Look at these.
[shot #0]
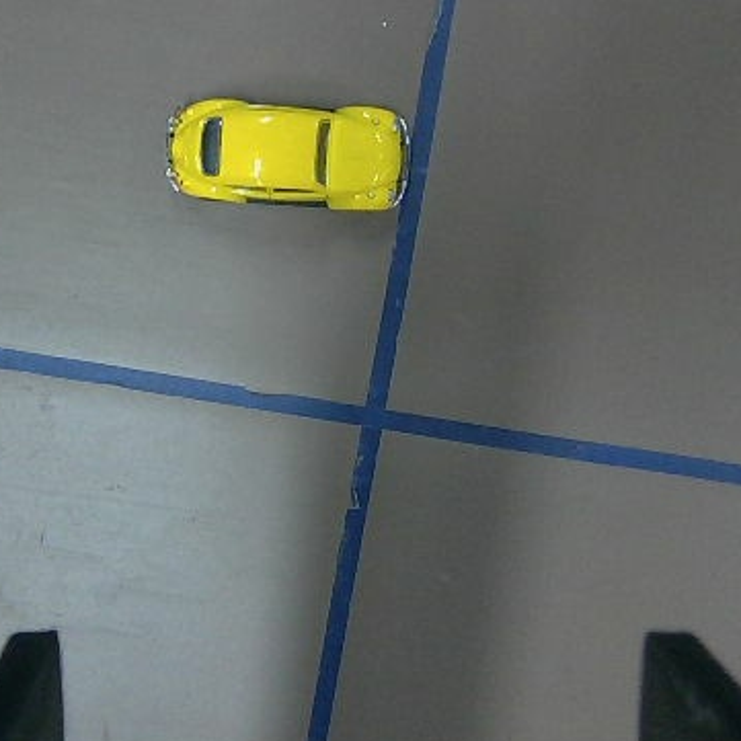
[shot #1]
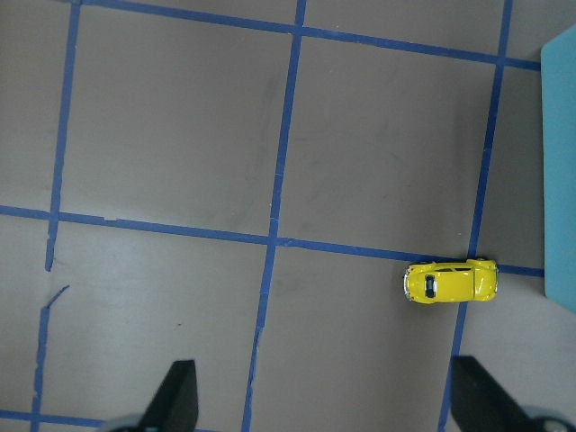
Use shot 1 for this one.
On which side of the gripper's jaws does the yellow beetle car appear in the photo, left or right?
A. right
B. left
A
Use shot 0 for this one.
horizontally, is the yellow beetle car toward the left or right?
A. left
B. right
A
